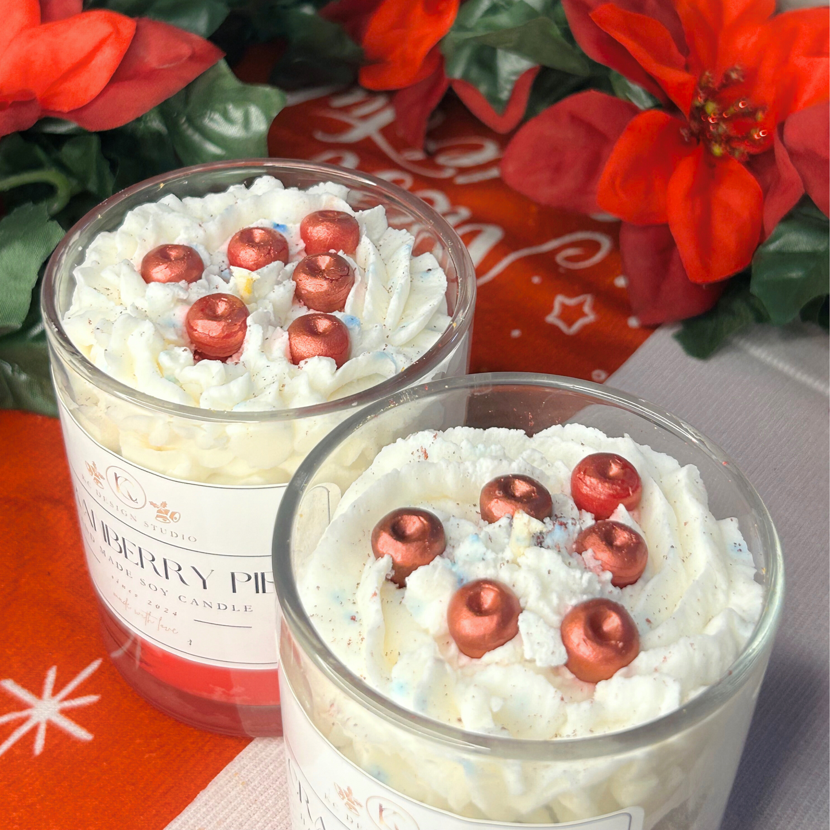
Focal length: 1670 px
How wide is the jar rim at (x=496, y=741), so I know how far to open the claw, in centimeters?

7.8

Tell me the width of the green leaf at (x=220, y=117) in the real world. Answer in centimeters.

3.0

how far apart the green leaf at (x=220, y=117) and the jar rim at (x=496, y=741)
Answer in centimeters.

22.7

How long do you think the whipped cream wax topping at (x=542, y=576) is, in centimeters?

7.3

